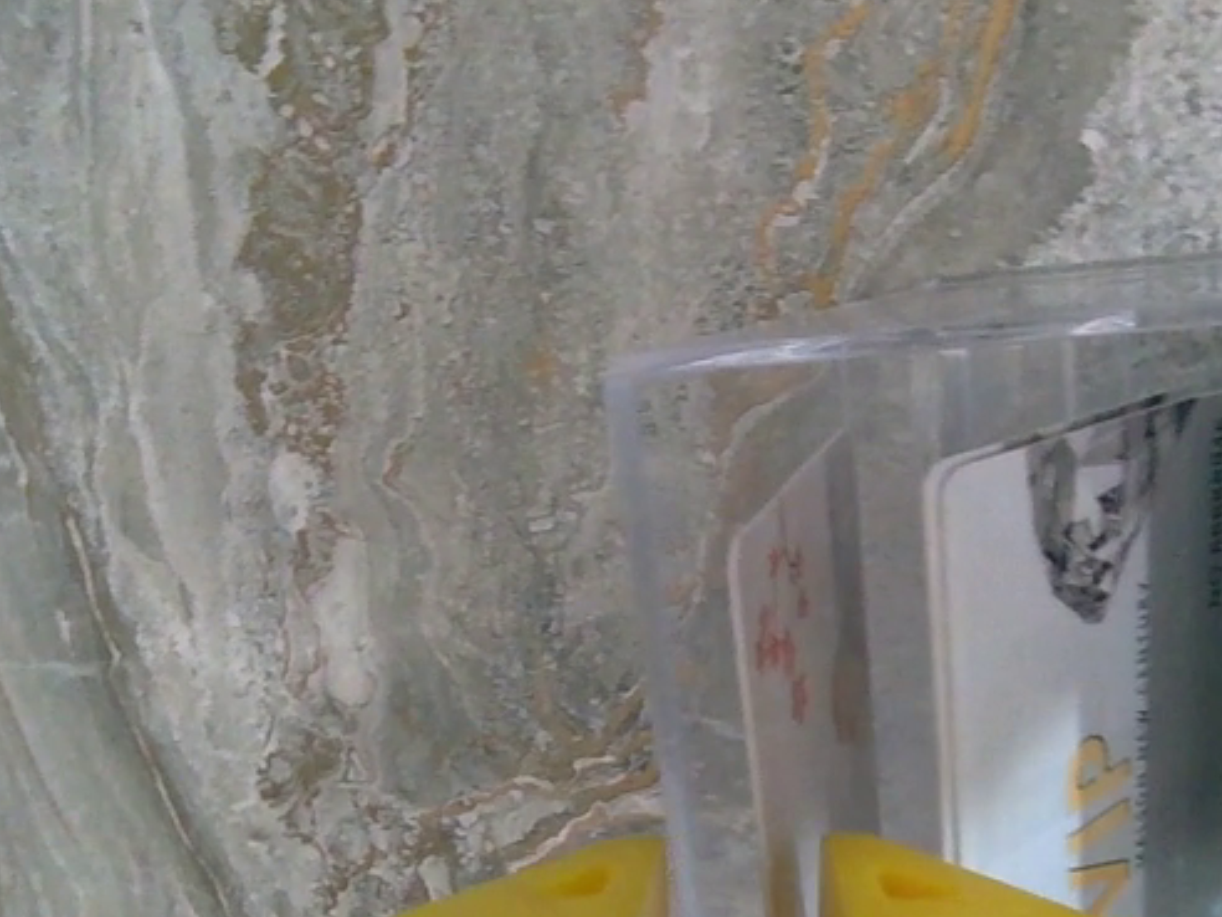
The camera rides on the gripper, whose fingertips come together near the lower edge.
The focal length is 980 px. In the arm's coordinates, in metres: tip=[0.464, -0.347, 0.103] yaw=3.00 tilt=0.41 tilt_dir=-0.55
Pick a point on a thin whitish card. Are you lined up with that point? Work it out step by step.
Thin whitish card: at (1076, 540)
Where the gripper would land: (915, 608)
Gap right in the image ≈ 0.026 m
Gap up in the image ≈ 0.028 m
Image right, in the arm's axes = (cos(yaw), sin(yaw)) = (cos(3.00), sin(3.00)) = (-0.990, 0.141)
Image up, in the arm's axes = (-sin(yaw), cos(yaw)) = (-0.141, -0.990)
Move = gap right * image right + gap up * image up = 0.026 * (-0.990, 0.141) + 0.028 * (-0.141, -0.990) = (-0.030, -0.024) m
New position = tip + move = (0.464, -0.347) + (-0.030, -0.024) = (0.434, -0.371) m
Length of the move = sqrt((-0.030)^2 + (-0.024)^2) = 0.038 m
Lined up (within 0.02 m)? 0.038 >= 0.02, so no
